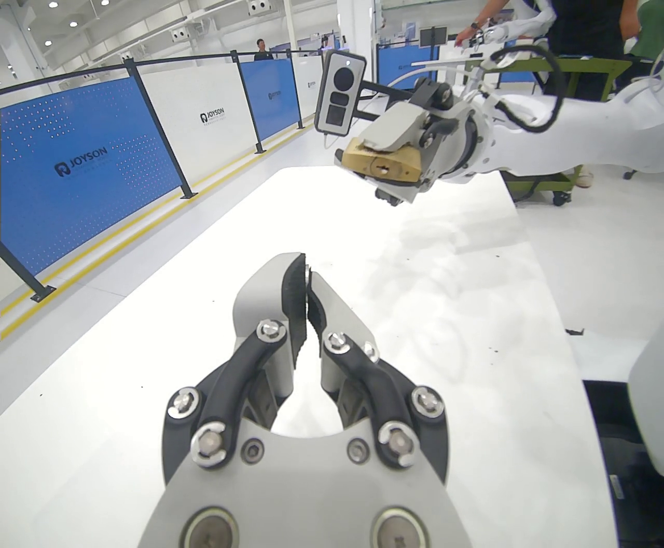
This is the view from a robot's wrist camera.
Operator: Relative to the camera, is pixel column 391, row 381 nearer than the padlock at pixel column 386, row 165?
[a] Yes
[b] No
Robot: [a]
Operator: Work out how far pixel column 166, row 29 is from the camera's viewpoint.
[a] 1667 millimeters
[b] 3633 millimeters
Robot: [b]
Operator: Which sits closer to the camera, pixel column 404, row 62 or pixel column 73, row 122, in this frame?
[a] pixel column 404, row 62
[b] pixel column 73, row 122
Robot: [b]
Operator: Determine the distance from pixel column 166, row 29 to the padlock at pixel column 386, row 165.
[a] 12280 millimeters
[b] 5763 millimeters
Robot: [b]
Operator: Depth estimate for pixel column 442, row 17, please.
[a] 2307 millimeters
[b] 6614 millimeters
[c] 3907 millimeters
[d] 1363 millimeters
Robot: [c]
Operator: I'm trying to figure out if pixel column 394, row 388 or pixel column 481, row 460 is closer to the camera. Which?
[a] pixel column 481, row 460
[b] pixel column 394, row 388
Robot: [b]
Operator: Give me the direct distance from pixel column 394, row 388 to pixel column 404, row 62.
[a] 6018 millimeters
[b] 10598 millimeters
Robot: [a]
